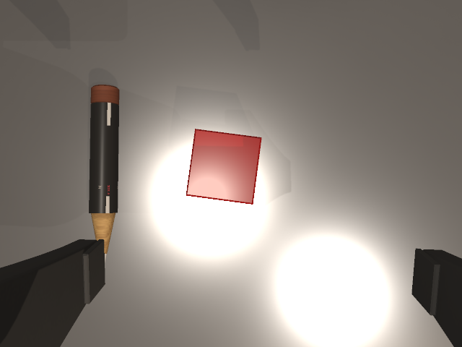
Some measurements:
the marker or the cube closer to fingers the cube
how much further does the gripper need to advance to be level with the point at (x=374, y=247) 12 cm
is the point at (x=201, y=136) more right than the gripper fingers no
Check the distance from my fingertips to the point at (x=344, y=229). 14 cm
find the forward offset of the point at (x=201, y=136) from the fingertips along the gripper's pointing direction 10 cm
Left or right: where is the point at (x=374, y=247) relative to the jaws? right
